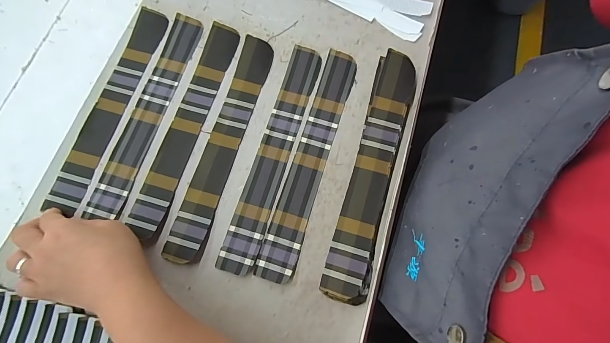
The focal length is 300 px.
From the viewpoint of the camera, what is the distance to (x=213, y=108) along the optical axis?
0.343m

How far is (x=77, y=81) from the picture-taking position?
34.9 cm

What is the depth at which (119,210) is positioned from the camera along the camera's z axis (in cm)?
30.9

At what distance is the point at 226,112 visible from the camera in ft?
1.120

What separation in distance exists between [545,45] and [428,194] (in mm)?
1341

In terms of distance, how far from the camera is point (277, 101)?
34.5 centimetres

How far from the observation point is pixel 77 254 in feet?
0.780

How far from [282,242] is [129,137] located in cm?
20.7

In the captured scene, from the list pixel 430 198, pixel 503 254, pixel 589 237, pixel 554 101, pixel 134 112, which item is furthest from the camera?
pixel 134 112

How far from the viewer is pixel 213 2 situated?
1.251 feet

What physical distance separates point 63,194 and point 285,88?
262mm

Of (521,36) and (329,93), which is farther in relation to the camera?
(521,36)

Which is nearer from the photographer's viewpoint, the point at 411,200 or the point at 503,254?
the point at 503,254

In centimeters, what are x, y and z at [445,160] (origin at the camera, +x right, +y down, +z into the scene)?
(12.4, -1.0, 26.6)

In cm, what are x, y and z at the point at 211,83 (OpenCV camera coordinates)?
(-10.9, -10.3, 35.2)

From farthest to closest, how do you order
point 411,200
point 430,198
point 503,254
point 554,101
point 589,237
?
point 411,200 > point 430,198 > point 554,101 > point 503,254 > point 589,237

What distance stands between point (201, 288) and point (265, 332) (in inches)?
2.92

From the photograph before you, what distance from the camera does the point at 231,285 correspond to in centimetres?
29.3

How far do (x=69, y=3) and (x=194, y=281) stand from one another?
0.379 meters

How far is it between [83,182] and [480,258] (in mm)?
373

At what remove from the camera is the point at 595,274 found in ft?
0.475

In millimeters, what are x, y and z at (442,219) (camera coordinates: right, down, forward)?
(108, 38, 237)
